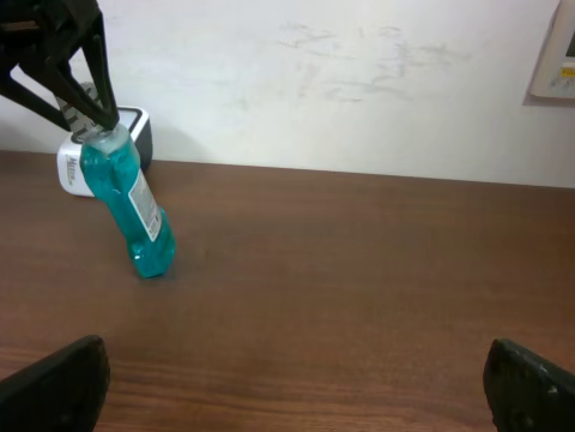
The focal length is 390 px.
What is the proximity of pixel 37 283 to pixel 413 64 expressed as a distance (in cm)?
53.4

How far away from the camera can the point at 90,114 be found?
0.896ft

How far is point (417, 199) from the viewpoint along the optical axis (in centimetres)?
56.1

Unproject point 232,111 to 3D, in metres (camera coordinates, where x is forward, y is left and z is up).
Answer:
(0.595, 0.083, 0.160)

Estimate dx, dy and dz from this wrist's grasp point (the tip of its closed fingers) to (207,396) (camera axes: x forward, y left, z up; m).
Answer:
(0.177, 0.057, -0.091)

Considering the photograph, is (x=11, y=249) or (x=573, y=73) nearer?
(x=11, y=249)

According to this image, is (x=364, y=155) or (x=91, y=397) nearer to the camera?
(x=91, y=397)

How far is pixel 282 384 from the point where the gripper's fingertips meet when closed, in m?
0.207

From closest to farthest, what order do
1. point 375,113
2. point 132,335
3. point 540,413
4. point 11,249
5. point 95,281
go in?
1. point 540,413
2. point 132,335
3. point 95,281
4. point 11,249
5. point 375,113

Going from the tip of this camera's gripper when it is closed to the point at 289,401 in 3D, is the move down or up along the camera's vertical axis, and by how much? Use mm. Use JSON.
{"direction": "down", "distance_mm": 95}

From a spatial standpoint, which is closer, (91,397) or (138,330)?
(91,397)

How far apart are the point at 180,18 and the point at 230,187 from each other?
242 millimetres

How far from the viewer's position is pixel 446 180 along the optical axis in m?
0.630

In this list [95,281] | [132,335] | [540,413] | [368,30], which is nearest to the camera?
[540,413]

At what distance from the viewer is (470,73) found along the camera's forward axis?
0.554 m

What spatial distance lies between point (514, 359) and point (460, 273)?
35.8 centimetres

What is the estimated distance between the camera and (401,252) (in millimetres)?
440

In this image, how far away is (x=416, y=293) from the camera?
1.246 feet

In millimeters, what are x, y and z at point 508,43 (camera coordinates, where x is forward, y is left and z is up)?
(532, -309, 240)

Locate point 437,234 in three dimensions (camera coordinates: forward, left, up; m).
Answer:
(0.479, -0.187, -0.023)

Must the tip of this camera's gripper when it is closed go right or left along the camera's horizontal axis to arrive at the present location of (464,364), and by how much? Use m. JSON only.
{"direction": "right", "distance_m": 0.139}

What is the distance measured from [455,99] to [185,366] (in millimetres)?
518

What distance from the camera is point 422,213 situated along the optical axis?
52.8 cm

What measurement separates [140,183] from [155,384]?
15.9 centimetres

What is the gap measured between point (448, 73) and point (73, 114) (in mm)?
493

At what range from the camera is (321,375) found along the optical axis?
29.1 cm

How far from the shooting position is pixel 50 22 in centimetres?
21.3
